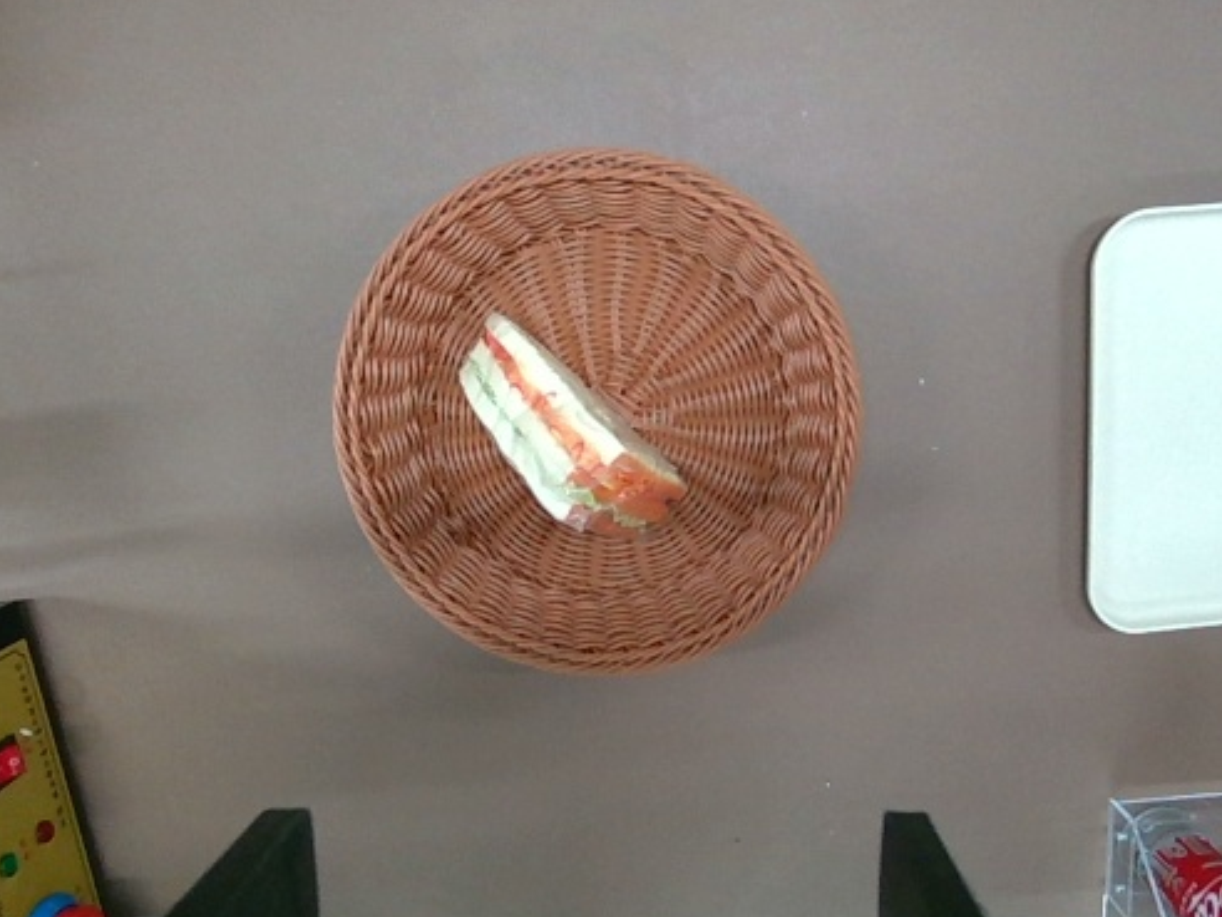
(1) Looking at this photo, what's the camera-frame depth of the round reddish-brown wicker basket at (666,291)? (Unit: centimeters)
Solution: 56.5
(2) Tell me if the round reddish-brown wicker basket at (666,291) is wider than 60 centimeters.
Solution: nope
